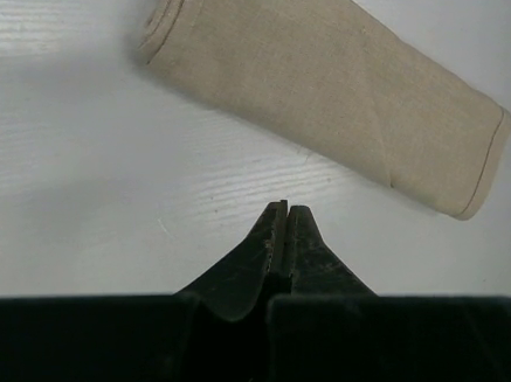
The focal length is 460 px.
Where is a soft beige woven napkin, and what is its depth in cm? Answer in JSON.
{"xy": [253, 33], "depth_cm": 24.8}
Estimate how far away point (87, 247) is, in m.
0.238
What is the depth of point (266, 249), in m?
0.101
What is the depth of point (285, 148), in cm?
28.0
